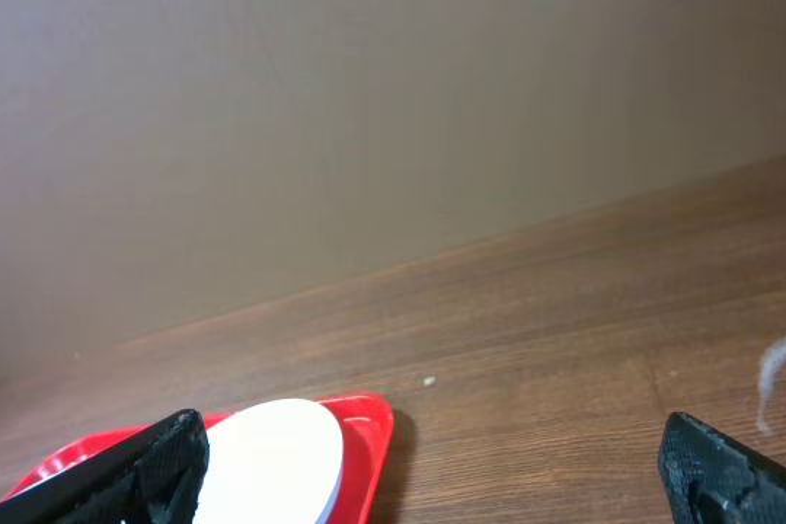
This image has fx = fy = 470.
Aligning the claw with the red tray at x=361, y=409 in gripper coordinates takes 0.06 meters to the left and 0.20 meters down.
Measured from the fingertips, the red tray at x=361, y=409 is 0.31 meters away.
